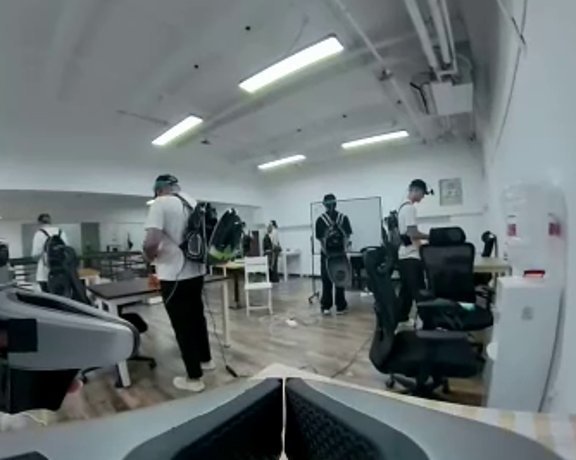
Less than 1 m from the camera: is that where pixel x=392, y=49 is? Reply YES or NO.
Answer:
NO.
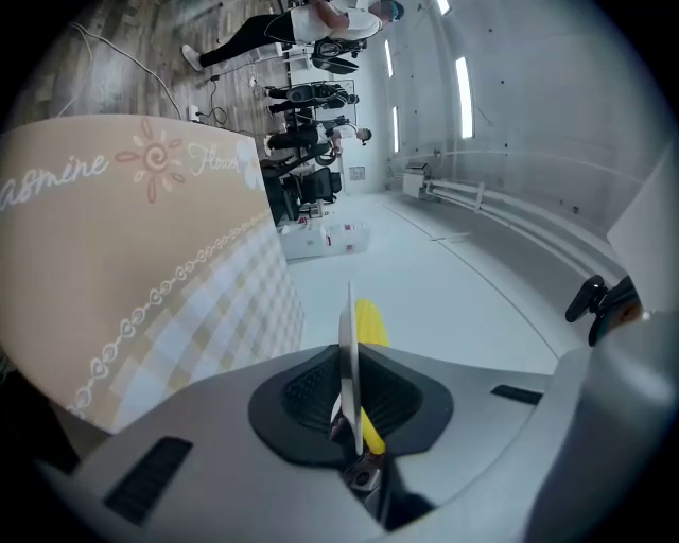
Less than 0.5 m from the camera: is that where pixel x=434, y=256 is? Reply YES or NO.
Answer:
NO.
